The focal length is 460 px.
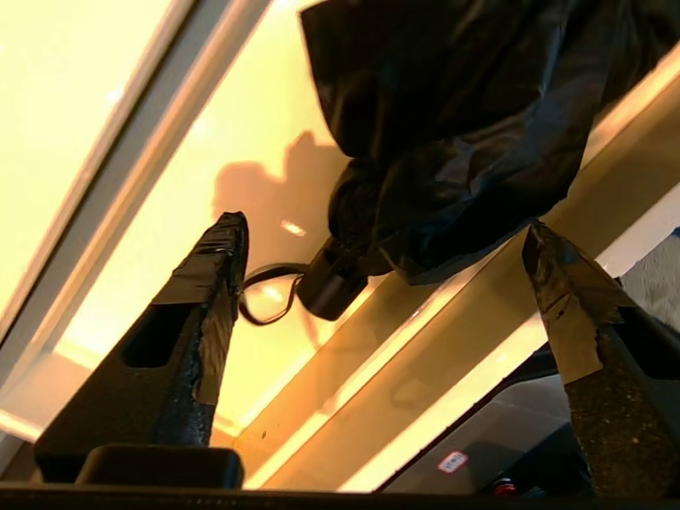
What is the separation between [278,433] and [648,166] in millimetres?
292

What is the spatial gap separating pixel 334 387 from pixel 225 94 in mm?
202

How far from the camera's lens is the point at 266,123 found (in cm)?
29.1

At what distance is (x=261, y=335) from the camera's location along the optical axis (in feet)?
1.20

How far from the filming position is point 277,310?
35.4 cm

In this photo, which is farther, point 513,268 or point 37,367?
point 37,367

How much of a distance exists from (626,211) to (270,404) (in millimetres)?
307

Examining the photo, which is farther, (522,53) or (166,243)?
(166,243)

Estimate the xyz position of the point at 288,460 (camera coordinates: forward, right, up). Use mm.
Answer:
(326, -37, -147)

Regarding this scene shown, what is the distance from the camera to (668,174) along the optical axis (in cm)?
18.4

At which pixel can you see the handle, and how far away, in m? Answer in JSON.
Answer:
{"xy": [331, 286], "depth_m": 0.296}

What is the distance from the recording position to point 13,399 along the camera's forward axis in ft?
1.04

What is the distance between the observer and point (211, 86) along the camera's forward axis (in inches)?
10.51

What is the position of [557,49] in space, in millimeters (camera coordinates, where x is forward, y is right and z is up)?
(177, 85, 81)

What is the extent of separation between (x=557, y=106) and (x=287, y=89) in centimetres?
16.0

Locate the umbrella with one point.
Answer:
[458, 128]

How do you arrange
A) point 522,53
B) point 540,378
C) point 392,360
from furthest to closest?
1. point 540,378
2. point 392,360
3. point 522,53

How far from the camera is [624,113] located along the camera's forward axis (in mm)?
219

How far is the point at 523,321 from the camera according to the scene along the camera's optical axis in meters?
0.20
